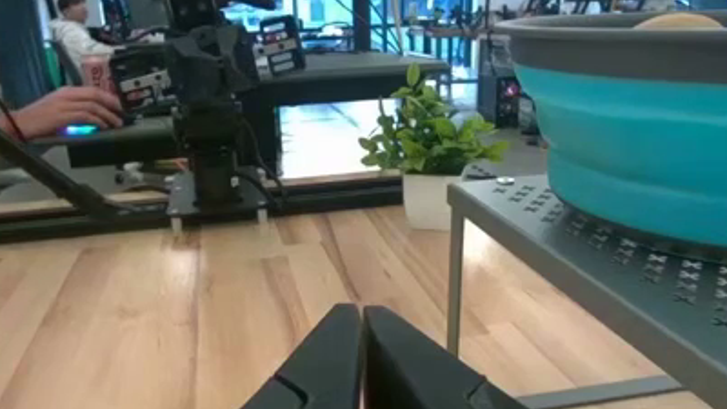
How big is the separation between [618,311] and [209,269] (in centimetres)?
47.2

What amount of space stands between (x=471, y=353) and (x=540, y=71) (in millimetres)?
278

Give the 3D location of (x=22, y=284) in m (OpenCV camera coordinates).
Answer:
(-0.350, 0.082, 0.575)

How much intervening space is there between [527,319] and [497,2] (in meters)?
4.47

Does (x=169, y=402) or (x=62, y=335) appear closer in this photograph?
(x=169, y=402)

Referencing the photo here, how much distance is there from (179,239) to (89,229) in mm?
120

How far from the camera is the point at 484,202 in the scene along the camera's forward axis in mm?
301

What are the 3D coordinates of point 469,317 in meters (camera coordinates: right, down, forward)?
(0.089, 0.095, 0.503)

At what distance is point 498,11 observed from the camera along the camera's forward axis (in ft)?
15.10

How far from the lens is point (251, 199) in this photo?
2.462 ft

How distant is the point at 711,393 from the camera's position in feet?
0.54

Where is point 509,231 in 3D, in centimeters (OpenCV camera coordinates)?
(6.5, 1.2, 26.9)

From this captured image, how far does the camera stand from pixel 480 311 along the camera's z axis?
51.3cm

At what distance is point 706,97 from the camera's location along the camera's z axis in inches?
7.05

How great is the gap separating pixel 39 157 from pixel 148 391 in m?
0.41

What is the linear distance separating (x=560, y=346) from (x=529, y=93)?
0.27m

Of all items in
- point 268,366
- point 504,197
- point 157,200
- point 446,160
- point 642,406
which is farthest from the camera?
point 157,200

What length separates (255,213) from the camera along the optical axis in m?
0.74

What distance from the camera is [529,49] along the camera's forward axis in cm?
22.6

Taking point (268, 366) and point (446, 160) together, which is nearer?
point (268, 366)

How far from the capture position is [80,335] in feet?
1.57

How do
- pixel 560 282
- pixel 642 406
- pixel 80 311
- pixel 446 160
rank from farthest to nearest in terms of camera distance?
pixel 446 160, pixel 80 311, pixel 642 406, pixel 560 282

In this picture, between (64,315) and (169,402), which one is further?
(64,315)
